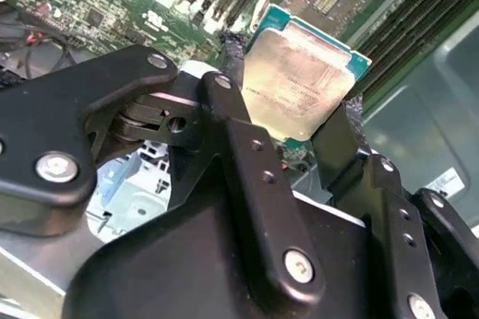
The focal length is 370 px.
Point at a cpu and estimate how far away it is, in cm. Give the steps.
Location: (305, 72)
Edge pixels: (246, 53), (336, 107)
Apparent size = sqrt((336 - 246)^2 + (107 - 53)^2) = 105 px
Real size: about 4.2 cm
Distance from the camera = focal length * real size / apparent size = 370 * 4.2 / 105 = 14.8 cm
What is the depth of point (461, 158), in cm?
20.9
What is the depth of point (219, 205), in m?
0.074
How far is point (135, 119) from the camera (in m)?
0.099
